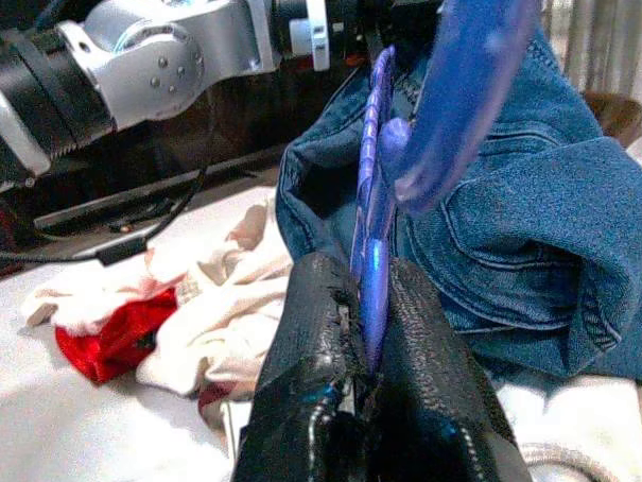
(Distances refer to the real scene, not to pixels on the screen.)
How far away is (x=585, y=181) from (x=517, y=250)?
4.3 centimetres

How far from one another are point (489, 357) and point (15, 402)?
1.216ft

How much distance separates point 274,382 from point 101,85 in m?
0.213

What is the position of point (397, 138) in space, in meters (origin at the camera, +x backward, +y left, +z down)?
(-0.062, -0.011, -0.015)

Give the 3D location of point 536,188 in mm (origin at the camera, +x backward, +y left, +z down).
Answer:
(-200, -100, -24)

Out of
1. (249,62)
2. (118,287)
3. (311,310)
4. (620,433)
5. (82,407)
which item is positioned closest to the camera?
(311,310)

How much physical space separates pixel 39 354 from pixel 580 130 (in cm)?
48.7

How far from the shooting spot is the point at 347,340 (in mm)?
65

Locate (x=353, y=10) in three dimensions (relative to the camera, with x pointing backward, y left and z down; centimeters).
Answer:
(-23.8, -1.8, -12.9)

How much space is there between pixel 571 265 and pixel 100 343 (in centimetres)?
36.1

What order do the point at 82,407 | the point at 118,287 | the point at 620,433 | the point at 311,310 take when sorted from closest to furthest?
the point at 311,310
the point at 620,433
the point at 82,407
the point at 118,287

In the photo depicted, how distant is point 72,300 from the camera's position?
17.05 inches

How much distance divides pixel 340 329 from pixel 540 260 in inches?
7.10

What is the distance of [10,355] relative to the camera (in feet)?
1.401

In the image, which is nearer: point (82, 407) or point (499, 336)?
point (499, 336)

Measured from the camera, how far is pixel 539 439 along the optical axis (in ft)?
0.638

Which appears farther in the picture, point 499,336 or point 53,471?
point 53,471

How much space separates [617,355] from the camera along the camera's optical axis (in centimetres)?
22.8

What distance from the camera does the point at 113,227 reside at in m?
0.670

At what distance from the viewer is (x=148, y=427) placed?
0.315m

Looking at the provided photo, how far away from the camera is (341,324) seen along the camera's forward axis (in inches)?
2.63

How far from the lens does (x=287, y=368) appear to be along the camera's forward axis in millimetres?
61

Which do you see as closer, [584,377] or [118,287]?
[584,377]
